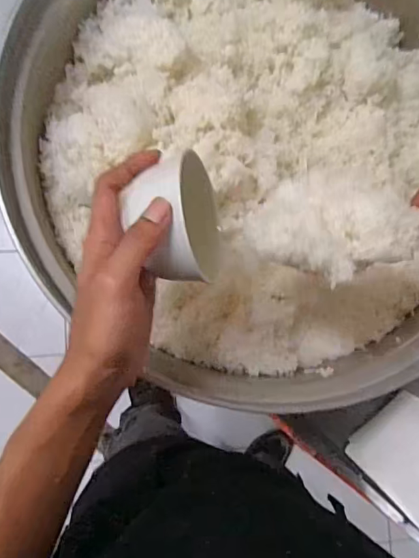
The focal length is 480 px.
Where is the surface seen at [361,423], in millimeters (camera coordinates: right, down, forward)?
(189, 181, 599)

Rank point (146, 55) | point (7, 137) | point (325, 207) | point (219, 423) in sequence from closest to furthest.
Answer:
point (325, 207) → point (7, 137) → point (146, 55) → point (219, 423)

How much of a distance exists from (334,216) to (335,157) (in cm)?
19.5

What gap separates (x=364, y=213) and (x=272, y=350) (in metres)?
0.175

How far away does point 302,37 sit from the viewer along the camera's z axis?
473 mm

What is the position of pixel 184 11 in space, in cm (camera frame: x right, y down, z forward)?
(-2.6, -27.0, 49.4)

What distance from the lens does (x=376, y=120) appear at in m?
0.476

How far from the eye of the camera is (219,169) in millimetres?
430

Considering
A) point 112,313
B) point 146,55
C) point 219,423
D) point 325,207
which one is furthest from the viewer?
point 219,423

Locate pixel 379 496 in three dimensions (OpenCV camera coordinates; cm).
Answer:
(21.0, 26.9, 59.1)

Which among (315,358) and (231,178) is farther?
(315,358)

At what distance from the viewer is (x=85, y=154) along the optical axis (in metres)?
0.433

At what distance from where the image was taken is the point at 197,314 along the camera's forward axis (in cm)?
43.4

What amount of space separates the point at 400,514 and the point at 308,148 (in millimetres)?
455

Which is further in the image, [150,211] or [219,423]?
[219,423]

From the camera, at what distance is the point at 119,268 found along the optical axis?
274 millimetres

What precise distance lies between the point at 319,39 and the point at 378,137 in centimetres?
10.9

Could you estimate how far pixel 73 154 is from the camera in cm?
43.1

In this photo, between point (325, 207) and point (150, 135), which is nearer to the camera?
point (325, 207)

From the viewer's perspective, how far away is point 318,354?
0.477 meters

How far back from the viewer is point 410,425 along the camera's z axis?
1.967ft

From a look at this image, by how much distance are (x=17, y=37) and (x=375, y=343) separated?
422mm

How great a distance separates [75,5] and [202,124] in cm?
16.3
